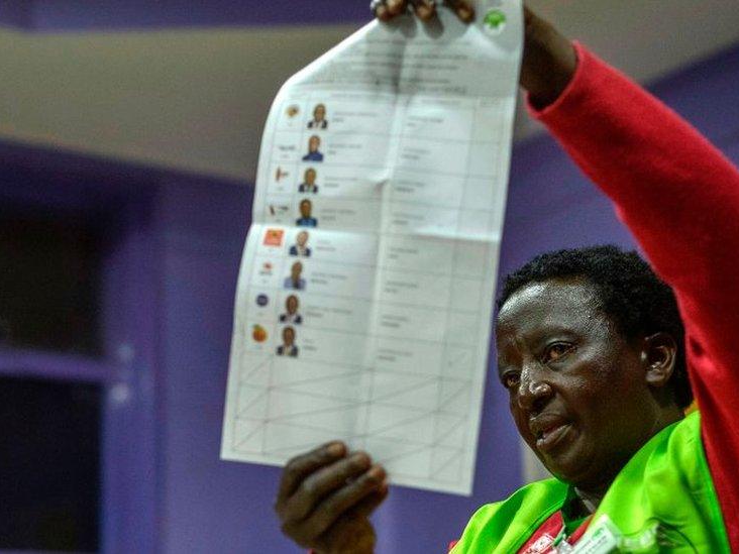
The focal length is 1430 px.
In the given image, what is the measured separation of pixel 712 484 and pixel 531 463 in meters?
2.24

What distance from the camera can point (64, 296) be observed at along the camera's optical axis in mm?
4160

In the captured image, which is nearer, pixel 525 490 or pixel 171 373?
pixel 525 490

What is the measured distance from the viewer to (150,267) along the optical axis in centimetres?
412

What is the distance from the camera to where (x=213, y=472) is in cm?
397

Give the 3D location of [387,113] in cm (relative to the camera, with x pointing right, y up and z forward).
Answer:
(1, 13, 113)

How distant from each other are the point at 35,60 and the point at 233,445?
2730mm

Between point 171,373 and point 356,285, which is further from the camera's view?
point 171,373

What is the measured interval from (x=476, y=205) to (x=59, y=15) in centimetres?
265

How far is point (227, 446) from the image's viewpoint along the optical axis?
3.62 ft

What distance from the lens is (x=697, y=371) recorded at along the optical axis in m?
1.23

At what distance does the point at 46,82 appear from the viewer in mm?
3763

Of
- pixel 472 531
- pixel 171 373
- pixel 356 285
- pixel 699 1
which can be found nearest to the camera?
pixel 356 285

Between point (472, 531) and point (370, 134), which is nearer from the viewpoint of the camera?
point (370, 134)

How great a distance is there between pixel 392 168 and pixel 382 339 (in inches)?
5.4

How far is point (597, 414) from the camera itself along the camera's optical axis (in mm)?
1446

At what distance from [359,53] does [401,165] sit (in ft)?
0.34

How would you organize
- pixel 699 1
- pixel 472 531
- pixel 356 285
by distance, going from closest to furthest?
pixel 356 285, pixel 472 531, pixel 699 1

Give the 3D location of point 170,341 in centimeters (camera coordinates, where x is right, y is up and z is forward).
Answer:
(-56, -18, 403)

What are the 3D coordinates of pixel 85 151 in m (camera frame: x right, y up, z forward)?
(-0.82, 0.36, 4.11)

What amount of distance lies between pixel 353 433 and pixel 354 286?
0.37 ft

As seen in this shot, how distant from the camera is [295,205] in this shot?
1.14 meters

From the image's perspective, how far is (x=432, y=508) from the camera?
3.88 m
